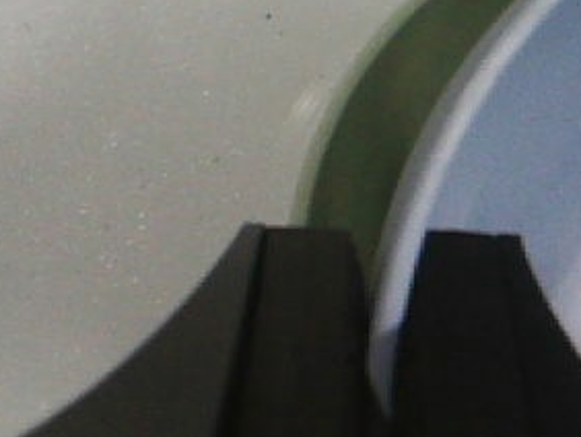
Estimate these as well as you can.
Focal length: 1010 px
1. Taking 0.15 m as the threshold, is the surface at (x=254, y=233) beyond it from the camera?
no
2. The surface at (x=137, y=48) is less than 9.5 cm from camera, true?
no
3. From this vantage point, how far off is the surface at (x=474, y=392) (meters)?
0.088 m
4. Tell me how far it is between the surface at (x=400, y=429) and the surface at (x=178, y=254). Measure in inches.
5.7 in
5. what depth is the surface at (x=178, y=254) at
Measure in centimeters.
22.7 cm
